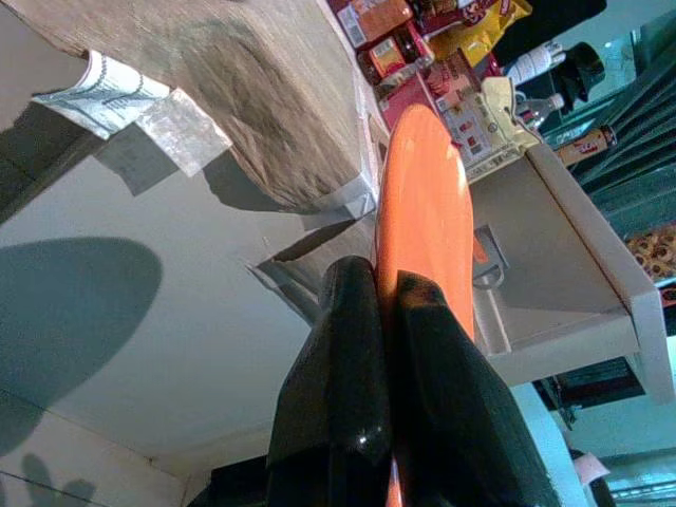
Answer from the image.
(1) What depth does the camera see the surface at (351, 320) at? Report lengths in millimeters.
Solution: 70
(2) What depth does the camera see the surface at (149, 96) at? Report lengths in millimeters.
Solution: 346
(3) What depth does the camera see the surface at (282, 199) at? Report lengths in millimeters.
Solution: 443
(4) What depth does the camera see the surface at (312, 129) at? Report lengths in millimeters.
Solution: 393
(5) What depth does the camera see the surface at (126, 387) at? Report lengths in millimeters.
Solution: 737
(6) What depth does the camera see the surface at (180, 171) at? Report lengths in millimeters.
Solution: 450
